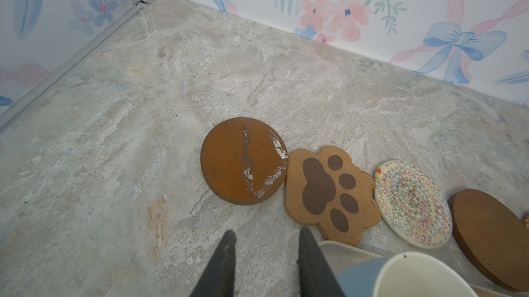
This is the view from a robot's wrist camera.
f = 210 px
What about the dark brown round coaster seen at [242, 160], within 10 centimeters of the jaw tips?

no

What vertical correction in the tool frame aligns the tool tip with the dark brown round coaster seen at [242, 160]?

down by 6.8 centimeters

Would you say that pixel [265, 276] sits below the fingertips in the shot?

yes

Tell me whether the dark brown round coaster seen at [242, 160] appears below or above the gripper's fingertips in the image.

above

